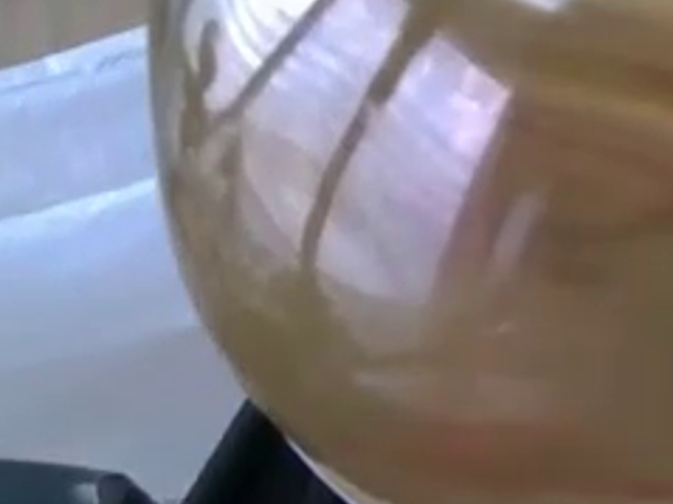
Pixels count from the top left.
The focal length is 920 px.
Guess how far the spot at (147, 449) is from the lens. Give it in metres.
0.197
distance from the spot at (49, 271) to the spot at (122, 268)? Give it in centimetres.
1.3
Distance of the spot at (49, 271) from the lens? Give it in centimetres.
18.8
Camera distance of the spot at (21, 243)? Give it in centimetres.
18.7
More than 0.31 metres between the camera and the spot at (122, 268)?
No
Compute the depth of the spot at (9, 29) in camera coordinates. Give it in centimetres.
35.9
